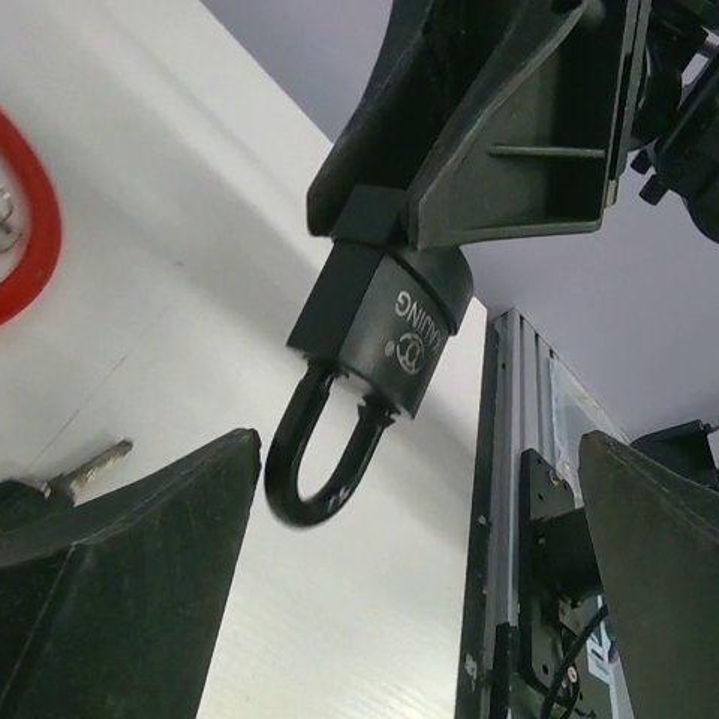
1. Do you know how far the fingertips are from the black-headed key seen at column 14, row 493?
approx 5.7 inches
